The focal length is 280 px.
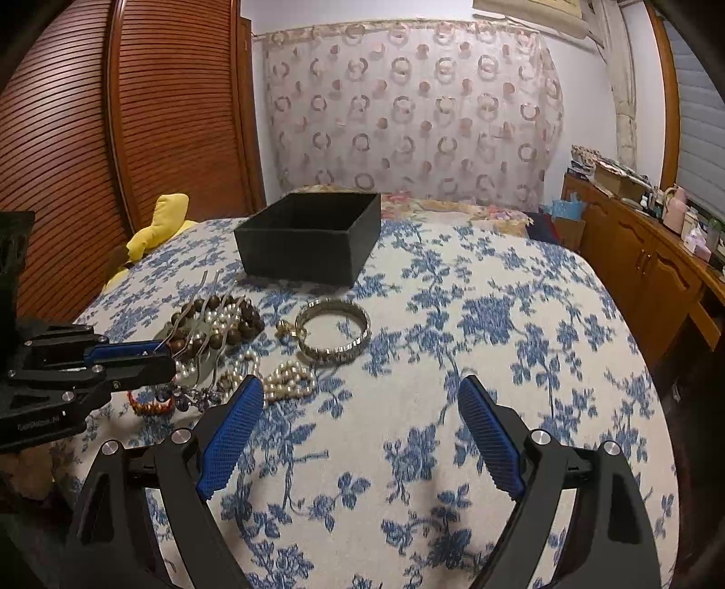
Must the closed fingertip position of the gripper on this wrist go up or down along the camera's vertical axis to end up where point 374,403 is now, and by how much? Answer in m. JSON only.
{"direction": "down", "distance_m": 0.025}

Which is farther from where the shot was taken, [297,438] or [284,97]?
[284,97]

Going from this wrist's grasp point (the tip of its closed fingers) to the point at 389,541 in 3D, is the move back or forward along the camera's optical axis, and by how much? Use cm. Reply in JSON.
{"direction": "back", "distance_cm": 3.0}

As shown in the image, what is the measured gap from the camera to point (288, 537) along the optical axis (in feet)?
0.33

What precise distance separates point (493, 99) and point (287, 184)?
5.937ft

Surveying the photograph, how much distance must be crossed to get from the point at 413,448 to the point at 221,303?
199 mm

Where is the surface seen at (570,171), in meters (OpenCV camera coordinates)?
(1.592, -1.019, 1.500)

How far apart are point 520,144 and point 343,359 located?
2146mm

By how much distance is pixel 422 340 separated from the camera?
0.21 m

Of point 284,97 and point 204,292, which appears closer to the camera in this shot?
point 204,292

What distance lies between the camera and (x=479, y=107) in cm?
148.5

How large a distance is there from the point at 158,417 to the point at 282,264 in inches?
7.31

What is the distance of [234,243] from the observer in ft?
1.23

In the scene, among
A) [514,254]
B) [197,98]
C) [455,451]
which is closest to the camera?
[455,451]

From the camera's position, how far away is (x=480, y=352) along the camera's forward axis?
0.635ft

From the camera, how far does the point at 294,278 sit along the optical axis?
28.0cm

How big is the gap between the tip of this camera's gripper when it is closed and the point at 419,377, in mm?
65

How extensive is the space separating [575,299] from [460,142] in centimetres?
194.0

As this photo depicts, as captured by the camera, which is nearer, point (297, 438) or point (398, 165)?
point (297, 438)

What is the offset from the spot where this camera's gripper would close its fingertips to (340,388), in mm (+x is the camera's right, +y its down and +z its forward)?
(-15, 18, 49)

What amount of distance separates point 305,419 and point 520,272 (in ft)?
0.87

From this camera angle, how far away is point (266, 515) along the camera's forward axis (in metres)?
0.11

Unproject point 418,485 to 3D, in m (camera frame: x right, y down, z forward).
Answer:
(0.030, 0.095, 0.123)

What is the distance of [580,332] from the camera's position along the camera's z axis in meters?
0.20

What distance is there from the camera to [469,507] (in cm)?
10.8

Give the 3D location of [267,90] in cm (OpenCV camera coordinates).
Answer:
(-77.7, -177.5, 169.9)

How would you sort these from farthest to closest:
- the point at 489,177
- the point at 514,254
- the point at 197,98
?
the point at 489,177, the point at 197,98, the point at 514,254
